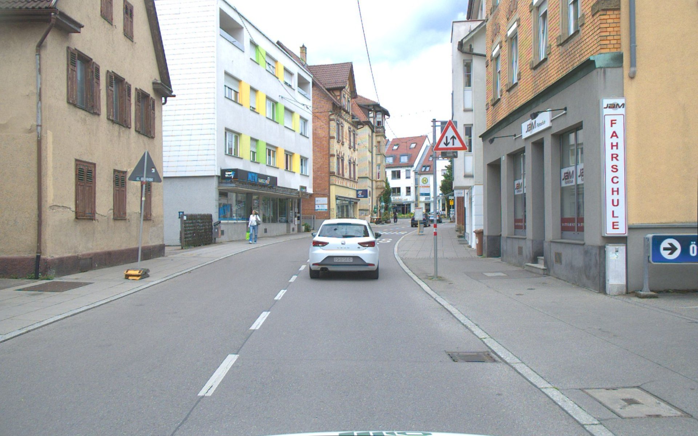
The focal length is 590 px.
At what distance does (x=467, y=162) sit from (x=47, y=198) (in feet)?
57.6

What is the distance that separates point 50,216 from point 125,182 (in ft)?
14.7

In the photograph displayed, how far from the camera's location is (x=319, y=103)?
56.6 metres

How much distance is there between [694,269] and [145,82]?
1693 centimetres

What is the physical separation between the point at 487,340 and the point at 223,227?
2621 centimetres

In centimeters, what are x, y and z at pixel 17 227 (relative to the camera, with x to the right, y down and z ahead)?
(-778, 30, 1354)

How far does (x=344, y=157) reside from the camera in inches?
2380

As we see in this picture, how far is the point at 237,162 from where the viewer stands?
3389 cm

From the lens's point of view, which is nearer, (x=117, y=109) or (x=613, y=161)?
(x=613, y=161)

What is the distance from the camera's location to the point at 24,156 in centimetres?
1353

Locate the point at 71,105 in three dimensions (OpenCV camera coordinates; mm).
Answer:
(-7040, -2585, 14576)

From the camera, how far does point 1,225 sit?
13504 mm

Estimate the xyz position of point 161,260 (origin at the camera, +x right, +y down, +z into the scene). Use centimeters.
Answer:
(-657, 149, 1995)

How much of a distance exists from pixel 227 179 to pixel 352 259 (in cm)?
1951

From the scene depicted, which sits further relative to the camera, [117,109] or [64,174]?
[117,109]

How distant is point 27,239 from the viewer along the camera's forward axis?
13504 millimetres

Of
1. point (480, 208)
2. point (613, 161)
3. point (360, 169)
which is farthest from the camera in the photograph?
point (360, 169)

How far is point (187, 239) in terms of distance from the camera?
27074mm

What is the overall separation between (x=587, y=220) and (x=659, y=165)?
1.65 meters

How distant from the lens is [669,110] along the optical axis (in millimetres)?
11154

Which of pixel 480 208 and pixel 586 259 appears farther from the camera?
pixel 480 208

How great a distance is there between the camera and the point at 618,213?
1110 centimetres

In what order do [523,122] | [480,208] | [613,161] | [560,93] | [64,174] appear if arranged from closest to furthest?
1. [613,161]
2. [560,93]
3. [64,174]
4. [523,122]
5. [480,208]
